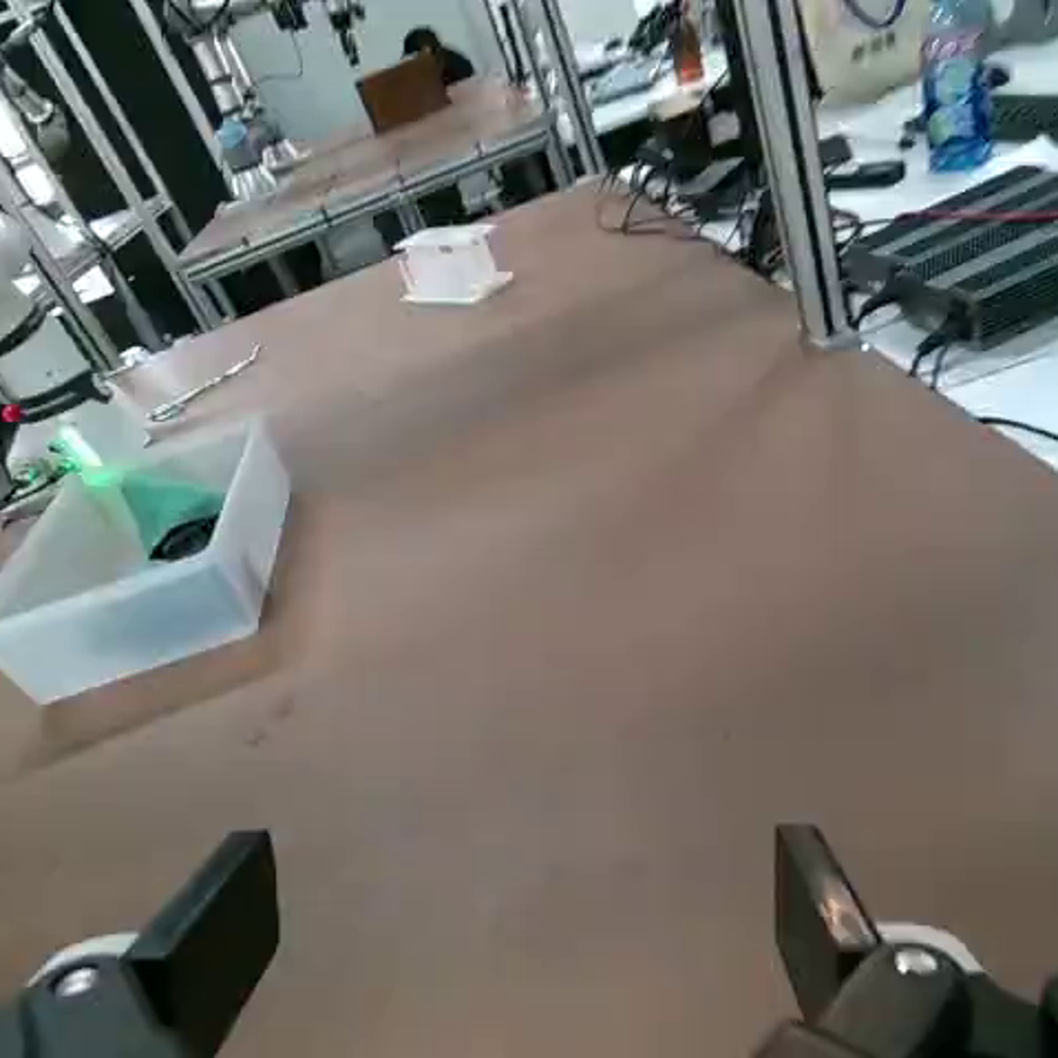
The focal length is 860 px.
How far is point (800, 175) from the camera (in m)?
0.804
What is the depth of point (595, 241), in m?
1.489
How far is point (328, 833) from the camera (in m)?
0.564
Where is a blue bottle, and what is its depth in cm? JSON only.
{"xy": [957, 32], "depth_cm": 111.0}
